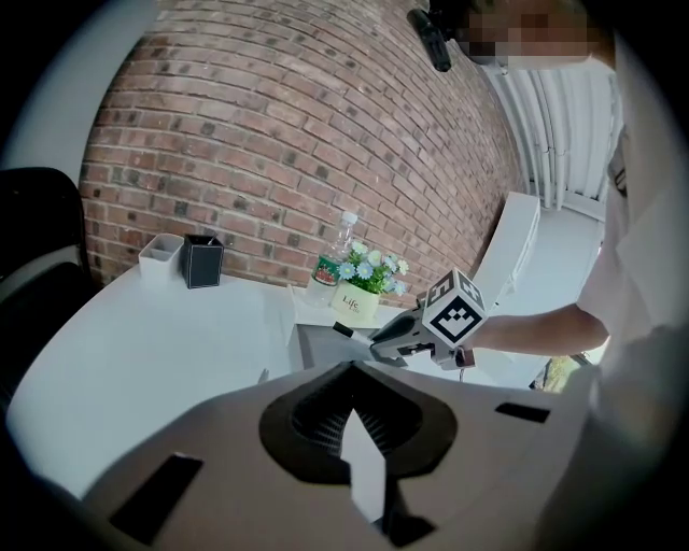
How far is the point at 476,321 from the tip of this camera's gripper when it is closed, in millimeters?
166

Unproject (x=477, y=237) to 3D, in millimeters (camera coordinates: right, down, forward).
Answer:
(972, -306, 1008)

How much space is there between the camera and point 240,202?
396 millimetres

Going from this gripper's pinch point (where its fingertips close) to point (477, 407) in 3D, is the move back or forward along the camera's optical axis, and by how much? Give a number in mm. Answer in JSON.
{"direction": "back", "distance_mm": 67}

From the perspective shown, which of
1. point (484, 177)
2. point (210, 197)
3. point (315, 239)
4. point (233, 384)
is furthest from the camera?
point (484, 177)

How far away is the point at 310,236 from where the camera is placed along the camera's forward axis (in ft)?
1.75

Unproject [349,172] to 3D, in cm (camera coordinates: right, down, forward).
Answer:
(0.5, -35.5, 48.9)

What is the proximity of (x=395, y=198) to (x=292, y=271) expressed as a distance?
49.5 centimetres

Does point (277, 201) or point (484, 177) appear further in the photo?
point (484, 177)

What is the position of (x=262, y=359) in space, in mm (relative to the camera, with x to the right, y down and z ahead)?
(-158, 152, 260)

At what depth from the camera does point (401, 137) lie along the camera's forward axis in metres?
0.49

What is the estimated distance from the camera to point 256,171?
0.38 m

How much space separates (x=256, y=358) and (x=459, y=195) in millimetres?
1116

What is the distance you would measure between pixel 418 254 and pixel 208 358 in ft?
2.89

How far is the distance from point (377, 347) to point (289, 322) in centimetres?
18.8

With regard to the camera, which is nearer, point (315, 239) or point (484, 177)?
point (315, 239)

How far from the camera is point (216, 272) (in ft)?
1.20

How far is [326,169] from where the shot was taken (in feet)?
1.50

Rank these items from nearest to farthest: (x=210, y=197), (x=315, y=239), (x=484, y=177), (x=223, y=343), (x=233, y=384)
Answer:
(x=233, y=384) → (x=223, y=343) → (x=210, y=197) → (x=315, y=239) → (x=484, y=177)

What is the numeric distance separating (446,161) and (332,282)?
81.7 cm

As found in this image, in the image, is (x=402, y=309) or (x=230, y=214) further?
(x=402, y=309)

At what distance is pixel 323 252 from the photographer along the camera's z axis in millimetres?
354

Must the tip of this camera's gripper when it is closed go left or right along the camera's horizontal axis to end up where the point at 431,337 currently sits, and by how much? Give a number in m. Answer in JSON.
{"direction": "right", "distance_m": 0.109}

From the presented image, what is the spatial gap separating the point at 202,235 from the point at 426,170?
0.87m

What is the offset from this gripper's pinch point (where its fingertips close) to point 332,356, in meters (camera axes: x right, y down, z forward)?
(-0.042, 0.120, 0.223)

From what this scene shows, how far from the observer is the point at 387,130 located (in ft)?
1.51

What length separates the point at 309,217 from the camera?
0.50 meters
